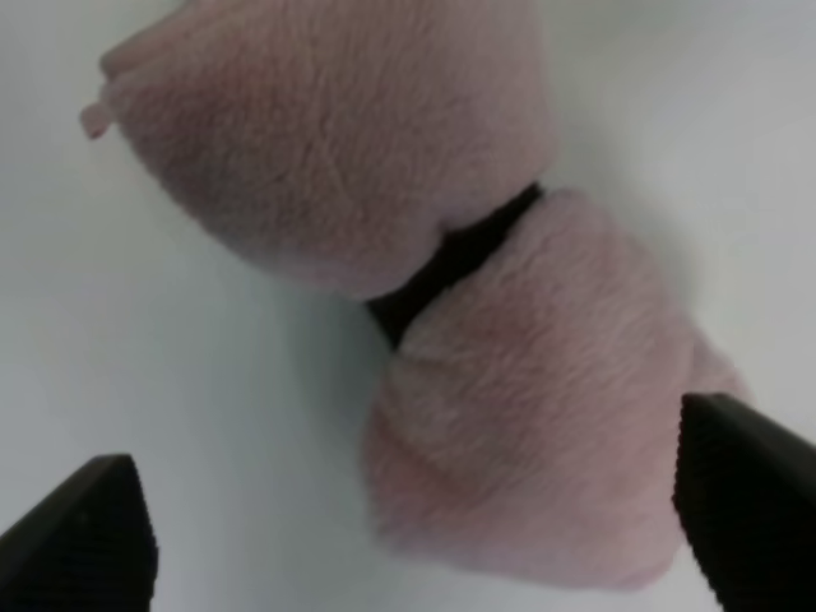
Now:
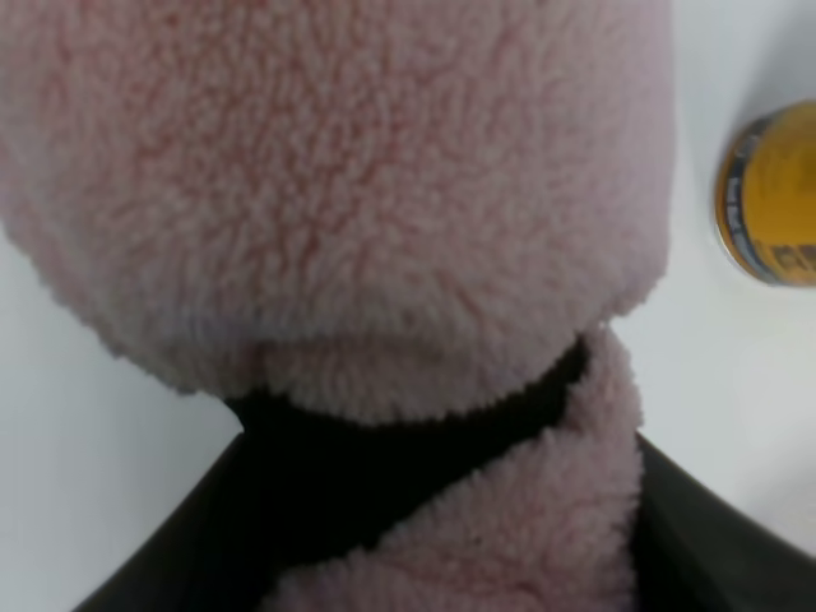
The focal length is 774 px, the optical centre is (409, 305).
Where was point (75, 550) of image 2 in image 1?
[272, 410]
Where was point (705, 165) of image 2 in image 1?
out of view
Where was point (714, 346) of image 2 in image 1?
out of view
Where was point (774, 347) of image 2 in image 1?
out of view
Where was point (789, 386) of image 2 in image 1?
out of view
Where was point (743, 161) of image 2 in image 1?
out of view
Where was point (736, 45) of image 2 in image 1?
out of view
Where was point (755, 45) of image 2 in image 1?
out of view
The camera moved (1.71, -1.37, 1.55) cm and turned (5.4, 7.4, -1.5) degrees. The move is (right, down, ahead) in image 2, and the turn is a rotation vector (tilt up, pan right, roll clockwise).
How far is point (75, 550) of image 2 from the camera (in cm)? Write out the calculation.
Match in image 1: (272, 410)
Lens distortion: small
With the camera's turn undone = (272, 410) rotated by (-5.4, -7.4, 1.5) degrees = (159, 485)
Shift in x = 159 - 75 = 84 px
Pixels from centre = 159 - 409 = -250 px
Depth = (focal length × move right - pixels from centre × move ahead) / shift = (774 × 1.71 - (-250) × 1.55) / 84 = (1323.54 - (-387.5)) / 84 = 1711.04 / 84 = 20.4 cm
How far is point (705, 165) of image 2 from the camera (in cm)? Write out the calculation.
Match in image 1: out of view, so can't triangulate
Depth by eye ≈ 26.4 cm
